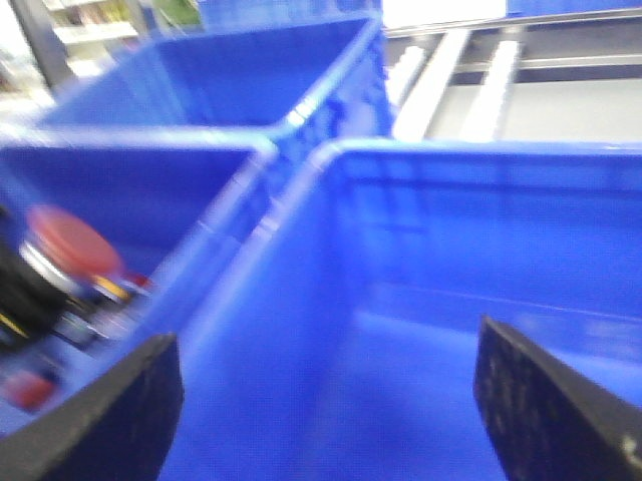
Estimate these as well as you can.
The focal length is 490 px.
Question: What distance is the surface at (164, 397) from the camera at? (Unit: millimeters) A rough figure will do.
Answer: 104 mm

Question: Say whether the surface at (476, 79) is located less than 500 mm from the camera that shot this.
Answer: no

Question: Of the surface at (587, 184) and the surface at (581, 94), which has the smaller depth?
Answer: the surface at (587, 184)

